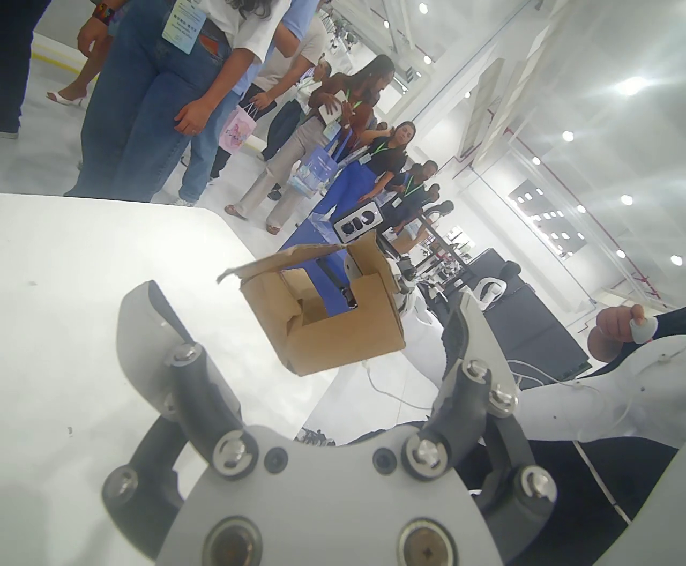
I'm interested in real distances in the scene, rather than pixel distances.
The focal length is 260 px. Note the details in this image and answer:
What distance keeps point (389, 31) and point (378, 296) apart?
269.90 inches

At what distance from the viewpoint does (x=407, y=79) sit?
5.244 m

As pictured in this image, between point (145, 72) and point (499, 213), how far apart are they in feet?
22.509

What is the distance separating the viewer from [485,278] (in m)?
3.077

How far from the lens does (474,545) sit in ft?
0.139

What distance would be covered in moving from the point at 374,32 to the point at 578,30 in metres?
3.482

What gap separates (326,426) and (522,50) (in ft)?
19.957

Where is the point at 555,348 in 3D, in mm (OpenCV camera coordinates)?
(3484, 1034, 3852)

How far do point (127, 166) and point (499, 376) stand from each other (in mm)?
1378

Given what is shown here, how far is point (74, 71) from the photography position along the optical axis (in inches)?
71.48

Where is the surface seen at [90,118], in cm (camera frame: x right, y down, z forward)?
(-92.8, -62.5, 89.7)

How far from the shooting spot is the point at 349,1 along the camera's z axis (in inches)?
176.45

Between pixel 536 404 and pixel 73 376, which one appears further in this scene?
pixel 536 404

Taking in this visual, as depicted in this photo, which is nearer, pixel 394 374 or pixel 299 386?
pixel 299 386

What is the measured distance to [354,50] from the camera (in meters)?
5.257

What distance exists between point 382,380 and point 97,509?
2.126 metres

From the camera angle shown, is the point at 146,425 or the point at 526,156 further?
the point at 526,156

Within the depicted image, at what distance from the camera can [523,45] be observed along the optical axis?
378.6 centimetres

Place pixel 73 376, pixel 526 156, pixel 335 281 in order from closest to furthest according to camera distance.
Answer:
pixel 73 376 < pixel 335 281 < pixel 526 156

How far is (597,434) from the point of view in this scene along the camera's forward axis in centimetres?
33.4

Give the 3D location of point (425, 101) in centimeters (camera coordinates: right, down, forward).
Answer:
(169.3, -332.5, 456.6)

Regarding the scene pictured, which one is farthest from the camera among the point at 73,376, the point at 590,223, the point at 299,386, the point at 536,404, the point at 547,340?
the point at 590,223

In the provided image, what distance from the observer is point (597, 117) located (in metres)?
3.902
